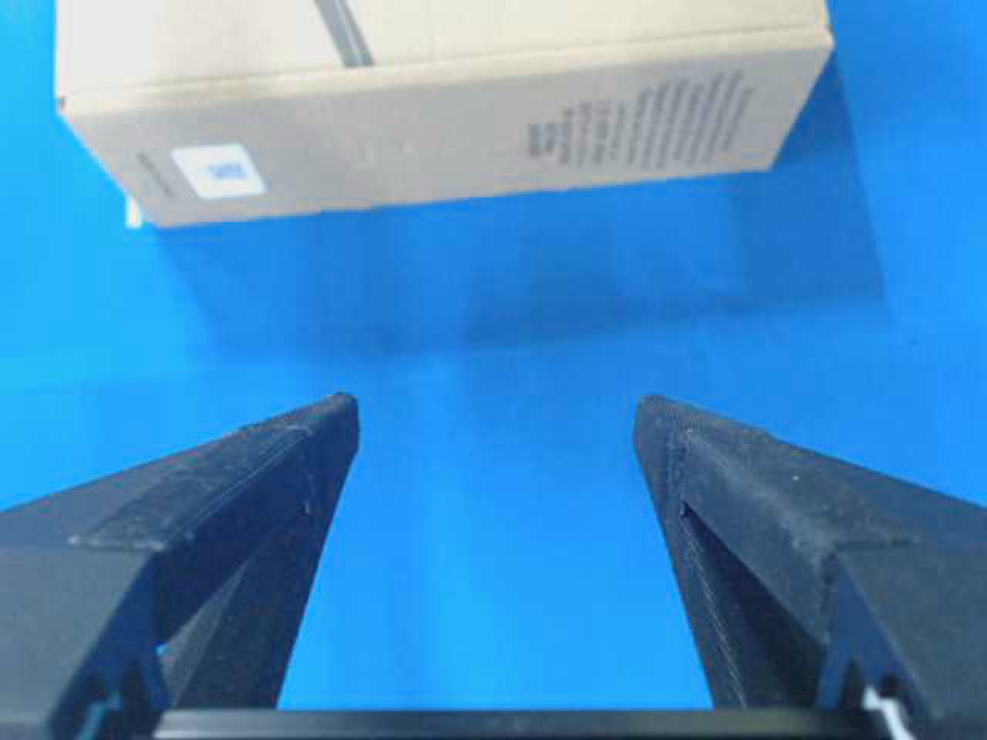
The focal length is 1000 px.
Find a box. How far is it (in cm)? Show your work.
Pixel: (449, 108)
Endpoints: (64, 114), (798, 114)
Size in the image = 798 − 64 = 734 px
Physical size ≈ 20.9 cm
Depth = focal length × physical size / size in the image = 1000 × 20.9 / 734 = 28.5 cm
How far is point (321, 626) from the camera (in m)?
0.298
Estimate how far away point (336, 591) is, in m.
0.300
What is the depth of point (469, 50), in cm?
26.8
